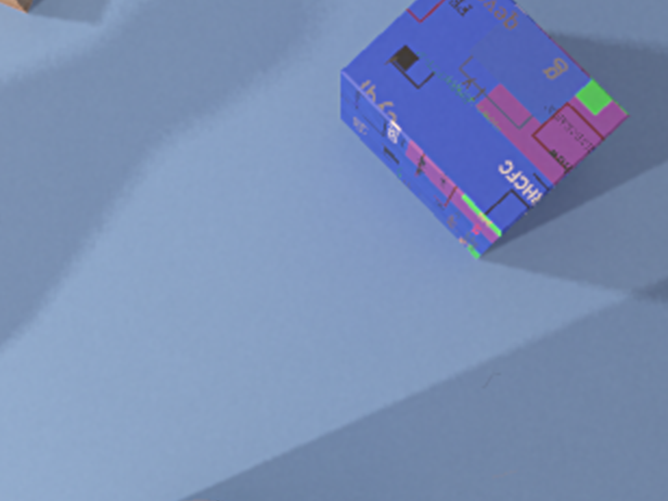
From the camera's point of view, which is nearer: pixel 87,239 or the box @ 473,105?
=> The box @ 473,105.
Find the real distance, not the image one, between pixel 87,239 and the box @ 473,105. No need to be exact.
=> 144 millimetres.
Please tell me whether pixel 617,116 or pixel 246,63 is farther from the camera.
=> Pixel 246,63.
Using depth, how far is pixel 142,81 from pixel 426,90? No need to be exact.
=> 114 millimetres.
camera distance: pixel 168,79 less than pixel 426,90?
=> No.
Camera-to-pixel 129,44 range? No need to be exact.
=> 406 millimetres.
